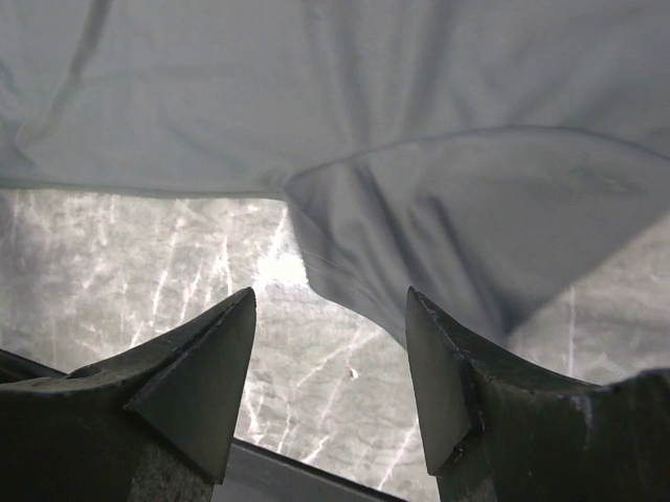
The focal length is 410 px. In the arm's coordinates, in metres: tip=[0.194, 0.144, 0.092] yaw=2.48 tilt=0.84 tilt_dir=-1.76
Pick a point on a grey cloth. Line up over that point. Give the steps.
Grey cloth: at (466, 151)
Going straight down, the gripper lands at: (407, 263)
Offset right in the picture ~ 0.029 m
Offset up in the picture ~ 0.058 m
Picture right, in the arm's axes = (cos(yaw), sin(yaw)) = (cos(2.48), sin(2.48)) = (-0.789, 0.614)
Picture up, in the arm's axes = (-sin(yaw), cos(yaw)) = (-0.614, -0.789)
Move = offset right * picture right + offset up * picture up = 0.029 * (-0.789, 0.614) + 0.058 * (-0.614, -0.789) = (-0.058, -0.028) m
Goal = tip + move = (0.194, 0.144) + (-0.058, -0.028) = (0.136, 0.116) m
Distance to move = sqrt((-0.058)**2 + (-0.028)**2) = 0.064 m
Lined up to begin with (within 0.02 m)? 0.064 >= 0.02, so no
